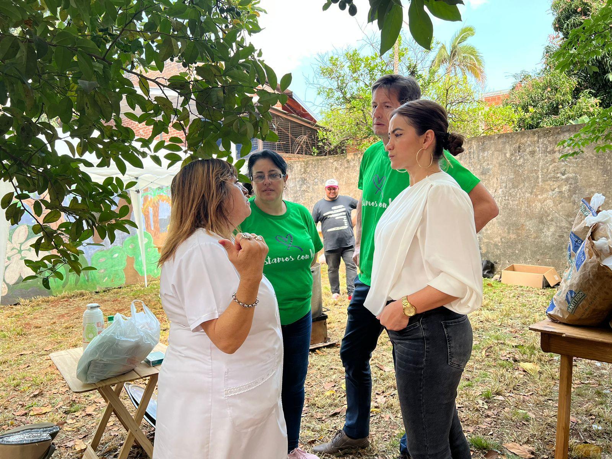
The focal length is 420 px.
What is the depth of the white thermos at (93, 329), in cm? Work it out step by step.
Opposite edges: (86, 304), (86, 346)
True size across the view ~ 30.0 cm
Size in pixels = 346 - 304 = 42 px
Depth = focal length * true size / size in pixels = 420 * 30.0 / 42 = 300.0 cm
